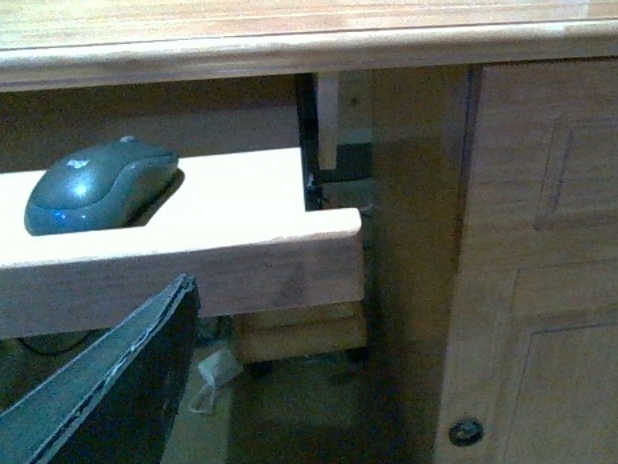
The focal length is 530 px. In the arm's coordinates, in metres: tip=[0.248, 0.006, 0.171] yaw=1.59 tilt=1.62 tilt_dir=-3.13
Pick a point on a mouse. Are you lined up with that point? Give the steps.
Mouse: at (97, 187)
Spot straight below the gripper: (407, 379)
Offset right in the image ≈ -0.144 m
Offset up in the image ≈ 0.155 m
Image right, in the arm's axes = (cos(yaw), sin(yaw)) = (cos(1.59), sin(1.59)) = (-0.019, 1.000)
Image up, in the arm's axes = (-sin(yaw), cos(yaw)) = (-1.000, -0.019)
Move = offset right · image right + offset up · image up = -0.144 · (-0.019, 1.000) + 0.155 · (-1.000, -0.019) = (-0.152, -0.147) m
Target = tip + move = (0.248, 0.006) + (-0.152, -0.147) = (0.096, -0.141) m
Length of the move = √((-0.152)² + (-0.147)²) = 0.211 m
Lined up (within 0.02 m)? 0.211 ≥ 0.02, so no
